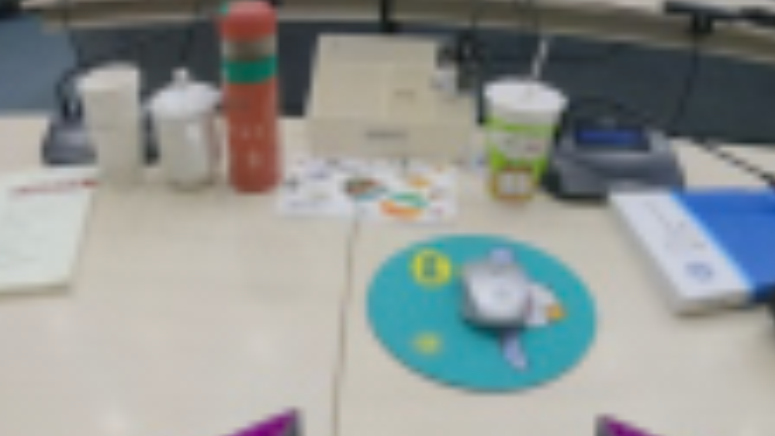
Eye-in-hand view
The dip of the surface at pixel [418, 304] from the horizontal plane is 1 deg.
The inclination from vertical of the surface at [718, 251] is 86 deg.
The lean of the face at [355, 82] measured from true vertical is 64 deg.
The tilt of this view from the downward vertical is 56 deg.
